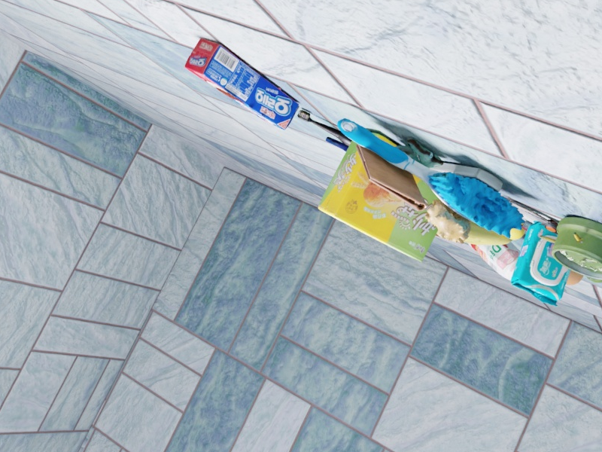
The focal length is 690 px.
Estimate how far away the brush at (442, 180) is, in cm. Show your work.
Opposite edges: (339, 119), (522, 225)
Physical size across the line of sight: about 32.3 cm
Apparent size = sqrt((522 - 339)^2 + (225 - 119)^2) = 211 px
Depth = focal length * physical size / apparent size = 690 * 32.3 / 211 = 105.6 cm
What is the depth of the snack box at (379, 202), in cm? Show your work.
Opposite edges: (331, 179), (436, 234)
Physical size across the line of sight: about 20.7 cm
Apparent size = sqrt((436 - 331)^2 + (234 - 179)^2) = 119 px
Depth = focal length * physical size / apparent size = 690 * 20.7 / 119 = 120.0 cm
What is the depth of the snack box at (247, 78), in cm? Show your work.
Opposite edges: (192, 49), (294, 115)
Physical size across the line of sight: about 19.9 cm
Apparent size = sqrt((294 - 192)^2 + (115 - 49)^2) = 121 px
Depth = focal length * physical size / apparent size = 690 * 19.9 / 121 = 113.5 cm
